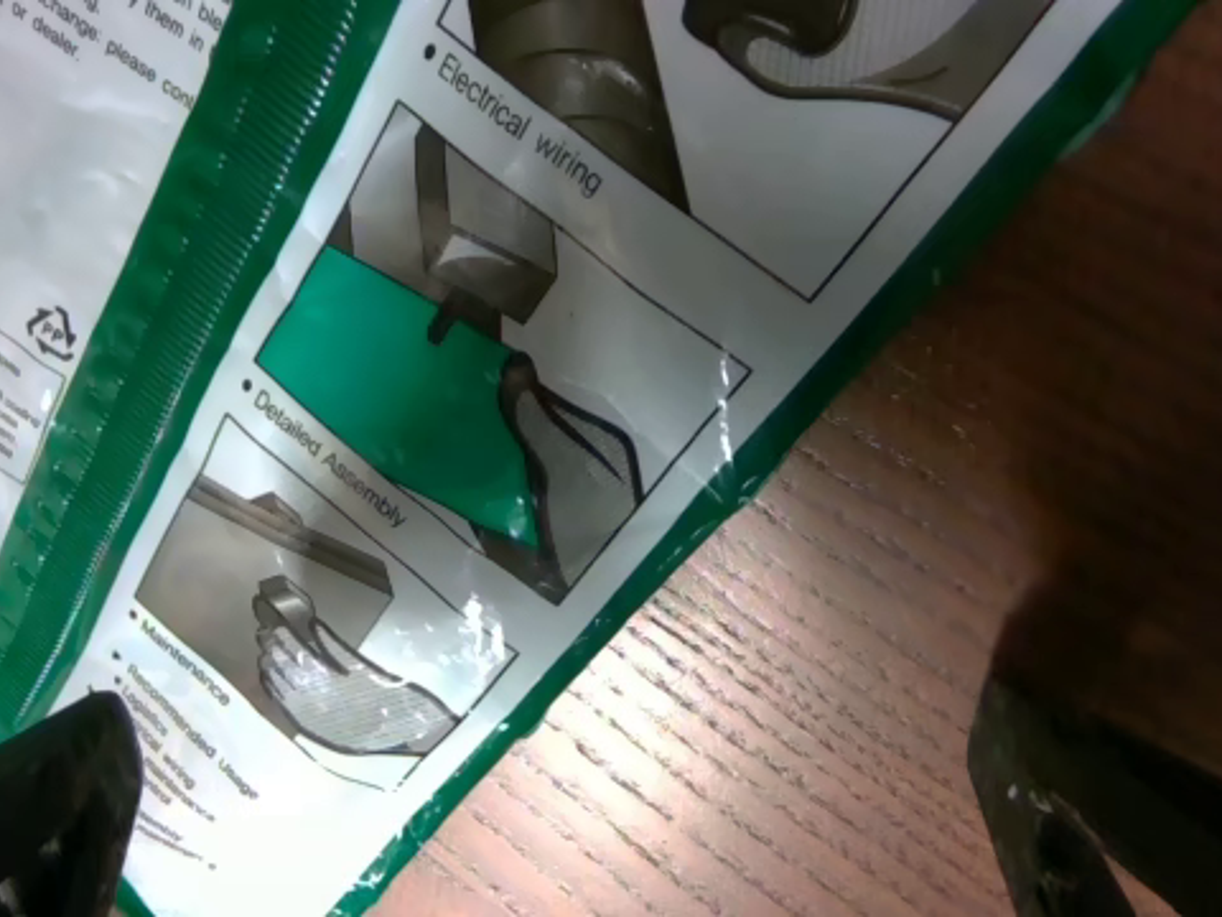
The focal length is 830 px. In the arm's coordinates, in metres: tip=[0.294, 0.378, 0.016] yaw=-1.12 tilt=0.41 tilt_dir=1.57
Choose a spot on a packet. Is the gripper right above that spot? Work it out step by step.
Packet: at (383, 309)
Going straight down, the gripper lands at: (591, 676)
Offset right in the image: about -0.027 m
Offset up in the image: about 0.049 m
Image right, in the arm's axes = (cos(yaw), sin(yaw)) = (cos(-1.12), sin(-1.12)) = (0.436, -0.900)
Image up, in the arm's axes = (-sin(yaw), cos(yaw)) = (0.900, 0.436)
Move = offset right * image right + offset up * image up = -0.027 * (0.436, -0.900) + 0.049 * (0.900, 0.436) = (0.032, 0.046) m
Goal = tip + move = (0.294, 0.378) + (0.032, 0.046) = (0.326, 0.424) m
Distance to move = sqrt(0.032^2 + 0.046^2) = 0.056 m
Lined up (within 0.02 m)? 0.056 >= 0.02, so no
